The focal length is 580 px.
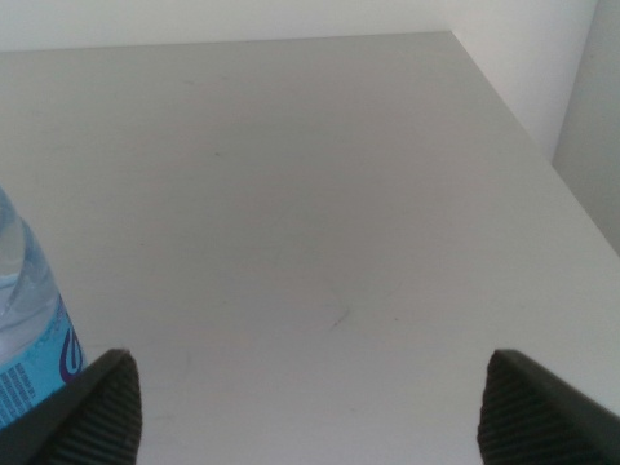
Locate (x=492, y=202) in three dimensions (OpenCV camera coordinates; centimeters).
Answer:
(11.8, -2.0, 38.7)

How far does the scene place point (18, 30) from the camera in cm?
56.5

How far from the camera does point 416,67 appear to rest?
566mm

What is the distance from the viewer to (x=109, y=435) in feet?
0.32

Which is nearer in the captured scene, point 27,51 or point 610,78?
point 27,51

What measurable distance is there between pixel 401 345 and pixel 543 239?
0.13 m

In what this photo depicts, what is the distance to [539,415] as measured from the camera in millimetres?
96

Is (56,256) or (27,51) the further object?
(27,51)

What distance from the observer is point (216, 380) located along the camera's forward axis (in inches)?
10.52

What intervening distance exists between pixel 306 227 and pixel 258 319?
82mm

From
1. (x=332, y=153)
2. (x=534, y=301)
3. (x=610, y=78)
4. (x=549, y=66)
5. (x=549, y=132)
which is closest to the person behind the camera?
(x=534, y=301)

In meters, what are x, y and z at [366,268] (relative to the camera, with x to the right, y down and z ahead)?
(0.032, 0.020, 0.333)

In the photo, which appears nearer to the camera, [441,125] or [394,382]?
[394,382]

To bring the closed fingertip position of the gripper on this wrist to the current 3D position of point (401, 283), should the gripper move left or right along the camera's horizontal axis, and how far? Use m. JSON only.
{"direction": "right", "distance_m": 0.050}

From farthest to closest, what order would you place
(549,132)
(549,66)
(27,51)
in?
1. (549,132)
2. (549,66)
3. (27,51)

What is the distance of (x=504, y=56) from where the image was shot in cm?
66.0

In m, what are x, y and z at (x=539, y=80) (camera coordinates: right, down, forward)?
(0.260, -0.172, 0.685)

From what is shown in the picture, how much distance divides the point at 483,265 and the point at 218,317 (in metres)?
0.15

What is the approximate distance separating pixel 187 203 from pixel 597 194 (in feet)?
1.58

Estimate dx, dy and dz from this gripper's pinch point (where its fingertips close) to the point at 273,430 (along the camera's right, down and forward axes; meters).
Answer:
(-0.015, 0.051, 0.128)

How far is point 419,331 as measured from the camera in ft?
0.97

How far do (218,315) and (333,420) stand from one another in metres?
0.08

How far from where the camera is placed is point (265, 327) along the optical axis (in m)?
0.29

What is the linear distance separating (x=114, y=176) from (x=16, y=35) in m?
0.27

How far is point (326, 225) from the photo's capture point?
1.192 ft

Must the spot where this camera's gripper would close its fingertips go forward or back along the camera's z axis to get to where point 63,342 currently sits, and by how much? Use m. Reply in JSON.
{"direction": "forward", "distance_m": 0.094}

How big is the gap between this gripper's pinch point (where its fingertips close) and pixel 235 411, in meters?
0.15
